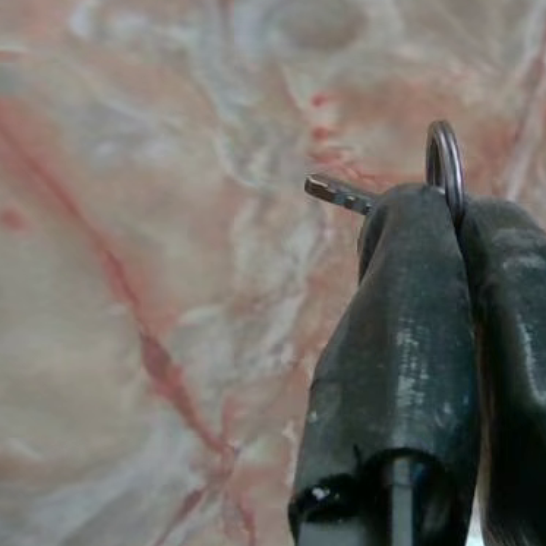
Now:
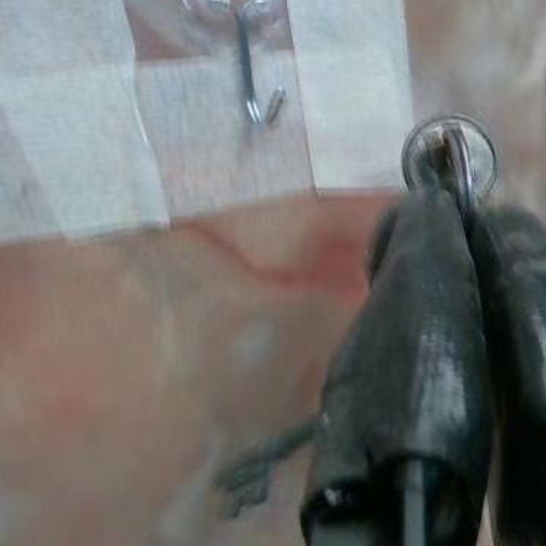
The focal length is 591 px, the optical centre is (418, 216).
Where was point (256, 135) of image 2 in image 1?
out of view
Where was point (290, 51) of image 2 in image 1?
out of view
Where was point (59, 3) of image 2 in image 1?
out of view
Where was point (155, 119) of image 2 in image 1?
out of view
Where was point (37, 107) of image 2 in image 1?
out of view
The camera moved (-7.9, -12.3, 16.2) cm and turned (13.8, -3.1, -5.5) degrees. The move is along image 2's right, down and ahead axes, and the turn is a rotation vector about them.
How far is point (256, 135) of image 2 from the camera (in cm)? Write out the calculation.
Same point in image 1: out of view, so can't triangulate
Estimated depth ≈ 13.3 cm
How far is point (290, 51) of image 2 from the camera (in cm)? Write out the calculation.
Same point in image 1: out of view, so can't triangulate
Estimated depth ≈ 13.4 cm
